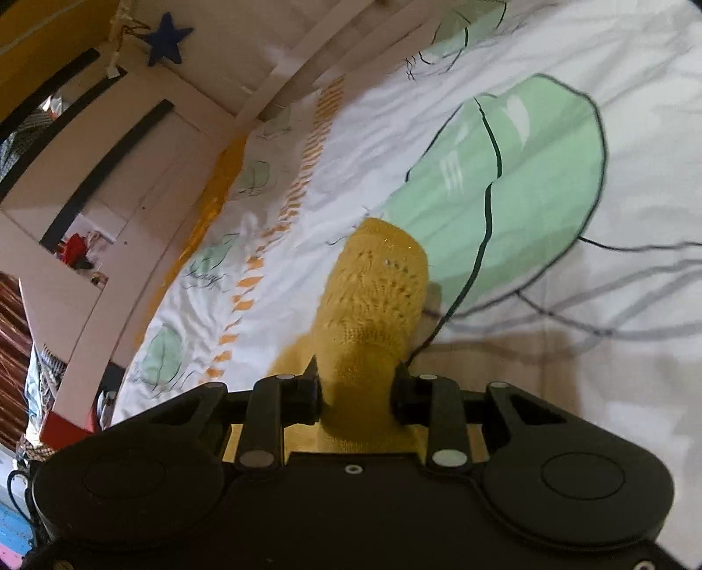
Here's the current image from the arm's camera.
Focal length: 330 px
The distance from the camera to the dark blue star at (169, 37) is 80 centimetres.
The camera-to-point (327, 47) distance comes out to 84 centimetres.
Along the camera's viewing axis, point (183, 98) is 99 centimetres out.
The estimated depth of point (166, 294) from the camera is 70 centimetres.
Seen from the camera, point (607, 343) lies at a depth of 12 centimetres.
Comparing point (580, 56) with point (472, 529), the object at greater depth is point (580, 56).
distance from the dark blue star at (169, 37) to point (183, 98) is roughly 28 centimetres
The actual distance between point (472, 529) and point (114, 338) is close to 98 centimetres.
